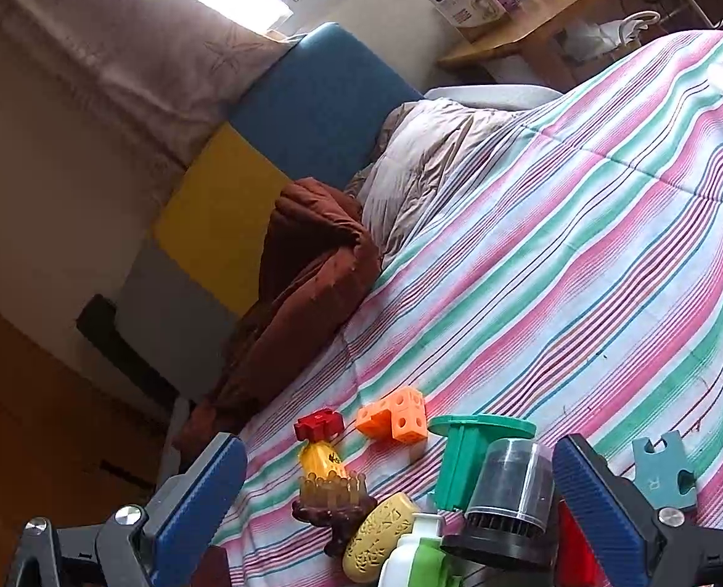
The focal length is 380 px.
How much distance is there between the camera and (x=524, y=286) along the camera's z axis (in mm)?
282

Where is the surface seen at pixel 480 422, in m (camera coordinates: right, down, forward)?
(0.067, 0.073, 0.200)

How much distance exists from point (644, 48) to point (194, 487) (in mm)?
614

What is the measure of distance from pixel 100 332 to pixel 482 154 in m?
1.327

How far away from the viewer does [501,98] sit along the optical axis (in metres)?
0.551

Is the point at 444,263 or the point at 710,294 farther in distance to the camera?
the point at 444,263

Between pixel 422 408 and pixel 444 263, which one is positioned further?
pixel 444 263

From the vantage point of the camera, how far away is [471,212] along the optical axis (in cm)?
39.7

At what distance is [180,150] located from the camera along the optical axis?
38.01 inches

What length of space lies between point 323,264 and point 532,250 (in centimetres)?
24.8

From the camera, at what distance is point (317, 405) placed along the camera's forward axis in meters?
0.404

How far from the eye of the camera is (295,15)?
38.34 inches

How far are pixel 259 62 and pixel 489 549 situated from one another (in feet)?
3.331

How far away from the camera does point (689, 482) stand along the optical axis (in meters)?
0.107

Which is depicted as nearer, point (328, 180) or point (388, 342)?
point (388, 342)

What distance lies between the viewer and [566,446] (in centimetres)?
9.1

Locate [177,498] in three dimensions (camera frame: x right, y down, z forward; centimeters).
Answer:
(-4.7, 4.9, 7.6)

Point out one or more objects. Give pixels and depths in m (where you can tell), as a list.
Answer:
- black-and-clear cylinder (509, 504)
- brown comb-like toy (333, 501): 0.234 m
- red block (318, 424): 0.333 m
